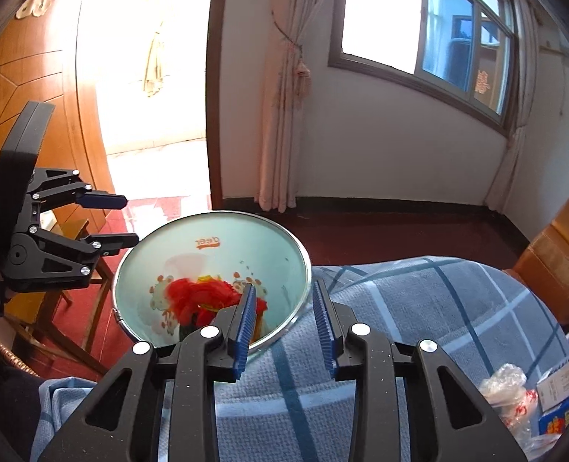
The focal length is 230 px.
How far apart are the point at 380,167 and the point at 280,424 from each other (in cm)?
143.8

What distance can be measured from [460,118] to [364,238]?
115.3 cm

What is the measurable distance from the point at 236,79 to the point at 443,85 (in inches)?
51.92

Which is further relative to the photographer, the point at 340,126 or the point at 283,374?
the point at 340,126

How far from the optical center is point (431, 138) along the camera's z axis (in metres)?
1.21

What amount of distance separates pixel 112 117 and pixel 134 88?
1.576 feet

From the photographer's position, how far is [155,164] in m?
1.99

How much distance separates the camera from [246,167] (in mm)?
1158

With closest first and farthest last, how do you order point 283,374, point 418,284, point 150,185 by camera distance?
point 283,374 < point 418,284 < point 150,185

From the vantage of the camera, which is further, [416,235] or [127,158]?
[127,158]

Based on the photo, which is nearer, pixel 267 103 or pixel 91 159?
pixel 267 103

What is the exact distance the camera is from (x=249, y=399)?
0.13m

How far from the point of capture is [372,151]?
123.5 centimetres

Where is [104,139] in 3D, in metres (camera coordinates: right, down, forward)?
(-2.333, -1.195, 2.118)

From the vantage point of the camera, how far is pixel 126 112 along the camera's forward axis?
2.02 m

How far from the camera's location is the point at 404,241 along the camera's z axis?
132.7cm

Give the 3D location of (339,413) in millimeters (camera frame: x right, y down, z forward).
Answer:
(40, 133, 125)

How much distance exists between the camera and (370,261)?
3.820 ft

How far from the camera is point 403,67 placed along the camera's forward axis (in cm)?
96.1

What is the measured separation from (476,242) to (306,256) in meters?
1.93

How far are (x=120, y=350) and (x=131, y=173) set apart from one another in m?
1.81

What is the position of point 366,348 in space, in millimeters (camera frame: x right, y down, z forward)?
(28, 40, 67)

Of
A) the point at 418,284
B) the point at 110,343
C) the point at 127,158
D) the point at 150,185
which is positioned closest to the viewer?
the point at 418,284
